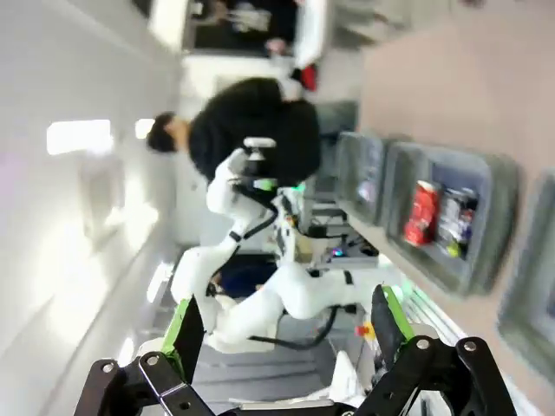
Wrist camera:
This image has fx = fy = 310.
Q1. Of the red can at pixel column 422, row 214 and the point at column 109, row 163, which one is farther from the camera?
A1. The point at column 109, row 163

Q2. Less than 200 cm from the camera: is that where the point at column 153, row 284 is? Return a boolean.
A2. False

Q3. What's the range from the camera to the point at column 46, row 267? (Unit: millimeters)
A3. 1729 mm

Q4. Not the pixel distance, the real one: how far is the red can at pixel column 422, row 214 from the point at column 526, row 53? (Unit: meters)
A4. 0.366 m

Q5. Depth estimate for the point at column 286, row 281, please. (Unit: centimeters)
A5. 95.3 cm

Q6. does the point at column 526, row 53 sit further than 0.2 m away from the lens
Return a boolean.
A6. True

